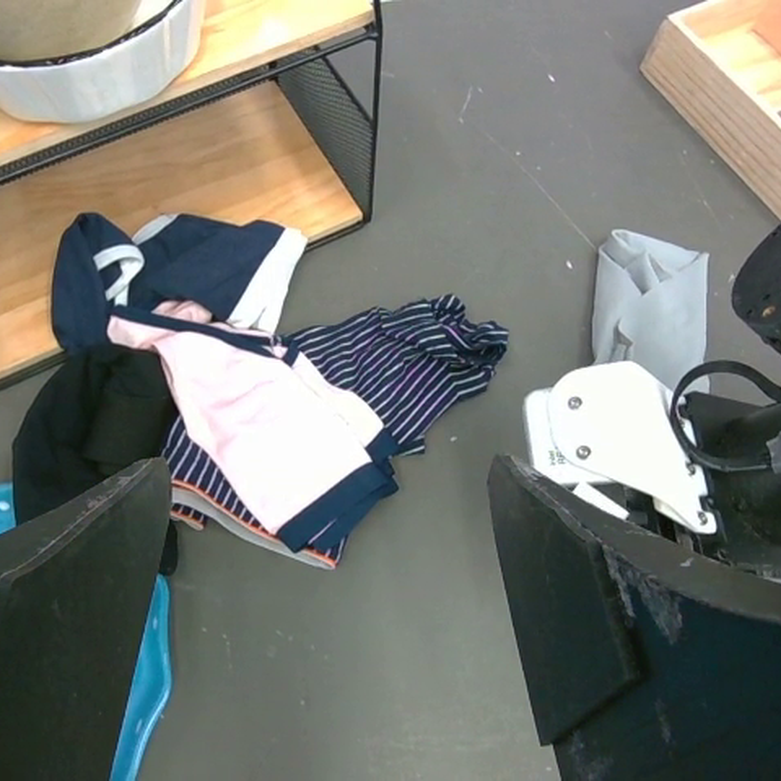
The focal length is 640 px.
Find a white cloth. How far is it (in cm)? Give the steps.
Pixel: (651, 283)
Opposite edges: (594, 304), (705, 314)
Span in the image = sqrt((705 - 594)^2 + (314 - 304)^2) = 111 px
True span: about 7.0 cm
Distance = focal length * true span / span in the image = 640 * 7.0 / 111 = 40.4 cm
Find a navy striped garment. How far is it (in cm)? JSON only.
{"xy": [417, 358], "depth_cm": 40.2}
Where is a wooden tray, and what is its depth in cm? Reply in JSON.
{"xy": [757, 101], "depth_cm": 44.3}
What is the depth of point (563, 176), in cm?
48.3
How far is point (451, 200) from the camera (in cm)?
47.6
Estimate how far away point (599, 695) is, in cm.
8.8
